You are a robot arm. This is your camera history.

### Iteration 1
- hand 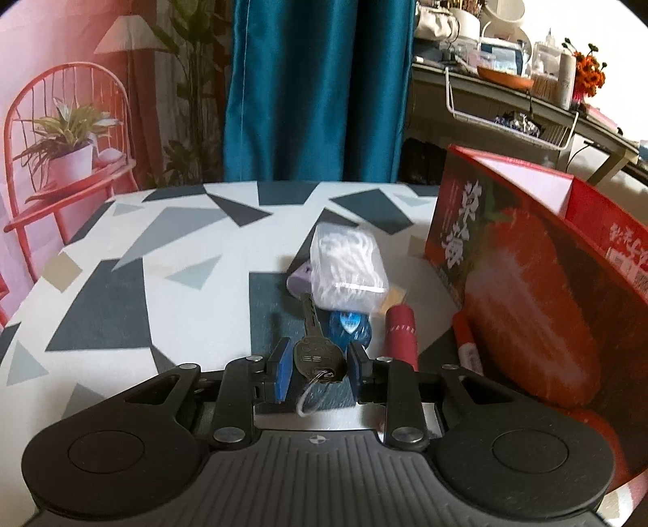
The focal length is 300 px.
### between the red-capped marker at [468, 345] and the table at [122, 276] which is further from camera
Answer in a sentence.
Of the red-capped marker at [468, 345] and the table at [122, 276], the camera is farther from the table.

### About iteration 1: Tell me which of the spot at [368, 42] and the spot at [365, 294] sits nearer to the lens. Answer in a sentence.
The spot at [368, 42] and the spot at [365, 294] differ in depth, and the closer of them is the spot at [365, 294].

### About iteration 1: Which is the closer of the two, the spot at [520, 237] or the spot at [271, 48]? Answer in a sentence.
In the comparison between the spot at [520, 237] and the spot at [271, 48], the closer to the camera is the spot at [520, 237].


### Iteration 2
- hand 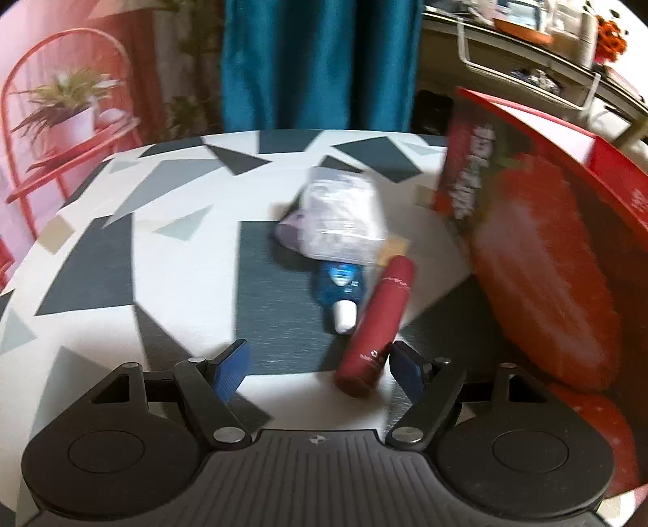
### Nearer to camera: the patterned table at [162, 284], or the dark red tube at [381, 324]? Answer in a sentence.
Comparing the patterned table at [162, 284] and the dark red tube at [381, 324], the smaller distance from the camera belongs to the dark red tube.

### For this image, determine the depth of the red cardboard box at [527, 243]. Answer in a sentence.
The depth of the red cardboard box at [527, 243] is 151 mm.

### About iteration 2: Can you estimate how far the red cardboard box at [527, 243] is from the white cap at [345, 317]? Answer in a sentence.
The distance from the white cap at [345, 317] to the red cardboard box at [527, 243] is 121 mm.

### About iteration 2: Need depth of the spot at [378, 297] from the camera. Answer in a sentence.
From where the picture was taken, the spot at [378, 297] is about 178 mm away.


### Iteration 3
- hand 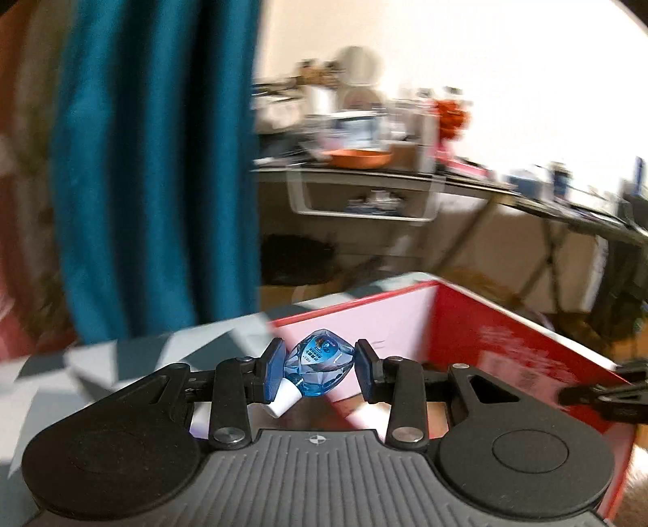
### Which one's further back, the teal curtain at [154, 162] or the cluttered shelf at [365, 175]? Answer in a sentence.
Comparing the cluttered shelf at [365, 175] and the teal curtain at [154, 162], the more distant object is the cluttered shelf.

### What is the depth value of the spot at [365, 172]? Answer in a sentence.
Judging by eye, the spot at [365, 172] is 661 mm from the camera.

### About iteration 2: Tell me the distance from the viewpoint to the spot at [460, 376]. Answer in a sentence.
The spot at [460, 376] has a depth from the camera of 85 mm.

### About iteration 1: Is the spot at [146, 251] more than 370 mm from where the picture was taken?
no

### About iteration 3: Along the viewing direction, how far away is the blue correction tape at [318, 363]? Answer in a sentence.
The estimated depth of the blue correction tape at [318, 363] from the camera is 129 mm.

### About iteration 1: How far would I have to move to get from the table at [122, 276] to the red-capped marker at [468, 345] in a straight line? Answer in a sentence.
The table at [122, 276] and the red-capped marker at [468, 345] sit about 320 mm from each other.

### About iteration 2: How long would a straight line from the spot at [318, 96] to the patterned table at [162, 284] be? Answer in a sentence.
Between the spot at [318, 96] and the patterned table at [162, 284], the distance is 377 mm.

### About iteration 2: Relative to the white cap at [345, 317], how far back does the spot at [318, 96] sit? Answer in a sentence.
The front-to-back separation from the white cap at [345, 317] back to the spot at [318, 96] is 242 mm.

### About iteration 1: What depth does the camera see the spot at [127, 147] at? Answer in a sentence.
The spot at [127, 147] appears at a camera distance of 703 mm.

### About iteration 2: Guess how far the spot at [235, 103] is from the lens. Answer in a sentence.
The range from the camera to the spot at [235, 103] is 412 mm.

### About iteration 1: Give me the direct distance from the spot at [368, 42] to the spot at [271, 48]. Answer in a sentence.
The spot at [368, 42] and the spot at [271, 48] sit about 175 mm from each other.

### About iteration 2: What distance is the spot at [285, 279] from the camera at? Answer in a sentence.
The estimated depth of the spot at [285, 279] from the camera is 212 mm.

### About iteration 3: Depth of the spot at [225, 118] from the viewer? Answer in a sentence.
Relative to the camera, the spot at [225, 118] sits at a depth of 431 mm.

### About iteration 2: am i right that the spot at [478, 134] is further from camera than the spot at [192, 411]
yes

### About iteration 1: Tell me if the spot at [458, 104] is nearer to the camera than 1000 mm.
yes

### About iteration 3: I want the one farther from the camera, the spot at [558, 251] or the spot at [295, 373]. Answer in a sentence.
Between the spot at [558, 251] and the spot at [295, 373], the one lying at greater depth is the spot at [558, 251].

